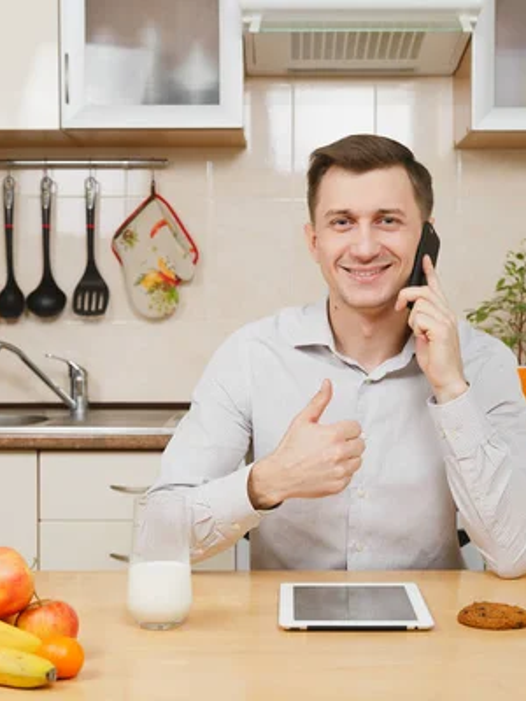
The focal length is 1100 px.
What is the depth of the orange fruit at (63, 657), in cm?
112.0
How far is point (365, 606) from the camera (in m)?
1.375
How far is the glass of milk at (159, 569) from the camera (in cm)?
129.0
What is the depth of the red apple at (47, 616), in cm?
121.1
